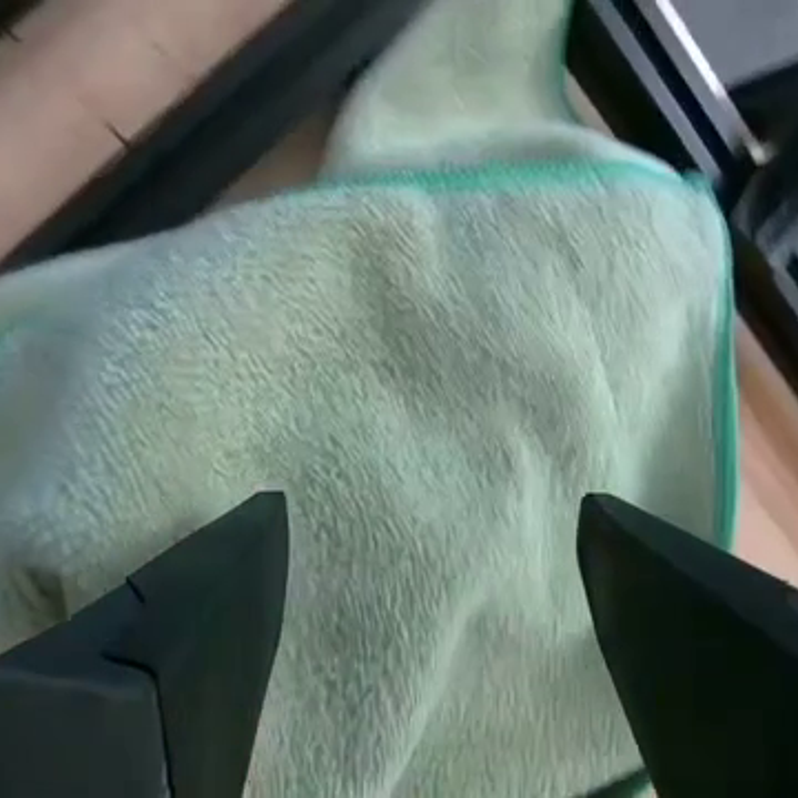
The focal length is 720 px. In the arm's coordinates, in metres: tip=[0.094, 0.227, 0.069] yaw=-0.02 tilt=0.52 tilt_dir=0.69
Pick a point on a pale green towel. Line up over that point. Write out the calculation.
Pale green towel: at (329, 402)
Going straight down, the gripper lands at: (364, 501)
Error right in the picture ≈ -0.005 m
Error up in the picture ≈ 0.019 m
Picture right, in the arm's axes = (cos(yaw), sin(yaw)) = (cos(-0.02), sin(-0.02)) = (1.000, -0.020)
Picture up, in the arm's axes = (-sin(yaw), cos(yaw)) = (0.020, 1.000)
Move = error right * picture right + error up * picture up = -0.005 * (1.000, -0.020) + 0.019 * (0.020, 1.000) = (-0.005, 0.019) m
New position = tip + move = (0.094, 0.227) + (-0.005, 0.019) = (0.089, 0.246) m
Distance to move = sqrt((-0.005)^2 + 0.019^2) = 0.01965 m
Lined up to begin with (within 0.02 m)? 0.01965 < 0.02, so yes
